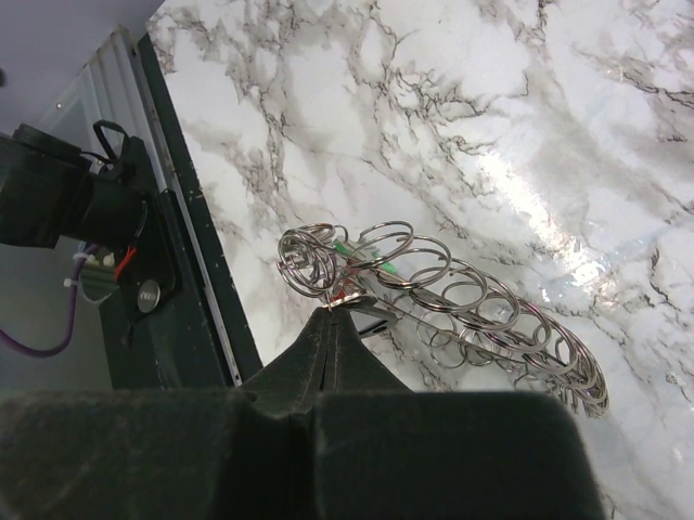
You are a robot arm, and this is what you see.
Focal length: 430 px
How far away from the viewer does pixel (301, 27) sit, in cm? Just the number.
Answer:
37.3
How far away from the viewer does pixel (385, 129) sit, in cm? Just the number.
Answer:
30.6
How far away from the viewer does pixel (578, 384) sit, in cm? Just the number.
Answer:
20.5
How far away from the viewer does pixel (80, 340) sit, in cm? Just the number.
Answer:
43.0
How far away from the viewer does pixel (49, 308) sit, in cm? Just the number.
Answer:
47.3
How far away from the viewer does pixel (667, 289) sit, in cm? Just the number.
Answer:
20.5
